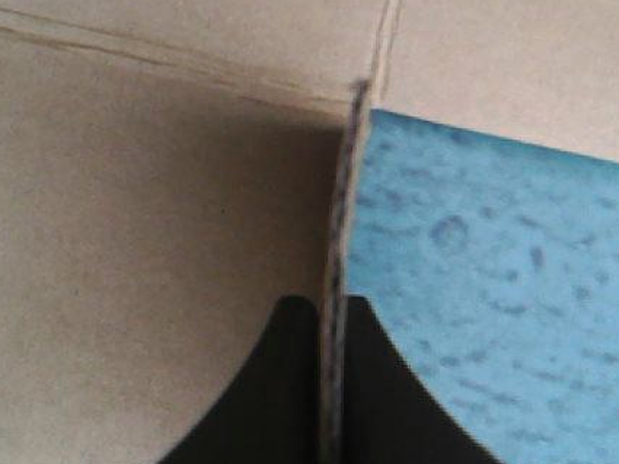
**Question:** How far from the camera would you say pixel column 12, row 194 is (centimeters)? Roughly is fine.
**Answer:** roughly 16 cm

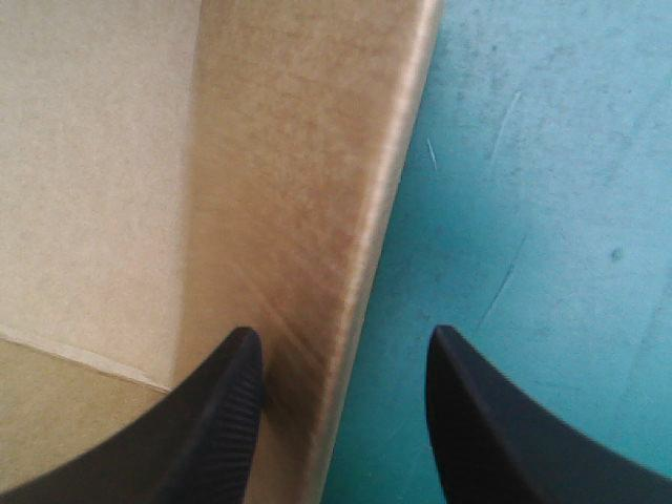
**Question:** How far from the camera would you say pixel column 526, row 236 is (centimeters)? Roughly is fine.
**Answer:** roughly 20 cm

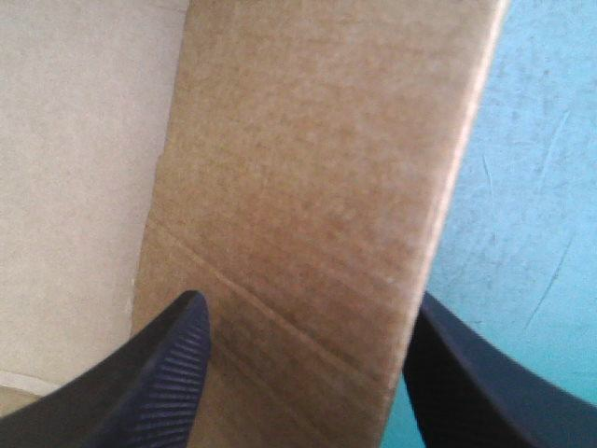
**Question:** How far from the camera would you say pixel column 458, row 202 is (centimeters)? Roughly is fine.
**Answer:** roughly 19 cm

